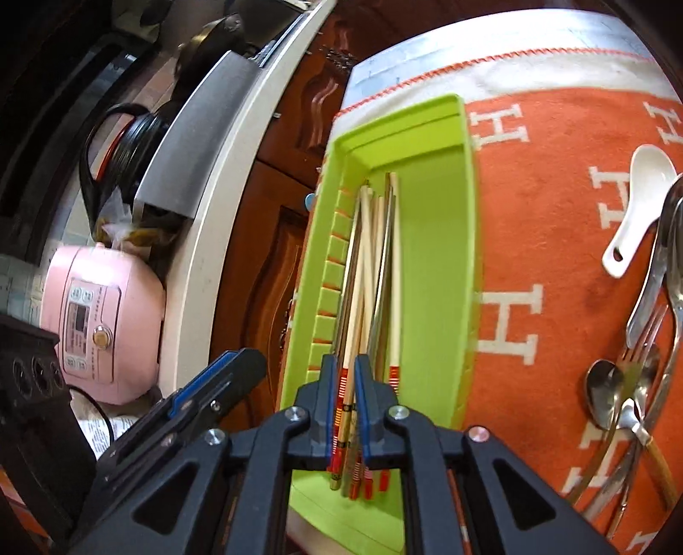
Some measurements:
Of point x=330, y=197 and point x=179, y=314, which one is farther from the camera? point x=179, y=314
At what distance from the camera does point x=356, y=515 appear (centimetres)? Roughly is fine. 14
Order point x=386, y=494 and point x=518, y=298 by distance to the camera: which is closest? point x=518, y=298
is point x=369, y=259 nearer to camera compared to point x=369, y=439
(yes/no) no
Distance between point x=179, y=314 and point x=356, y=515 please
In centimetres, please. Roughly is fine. 25
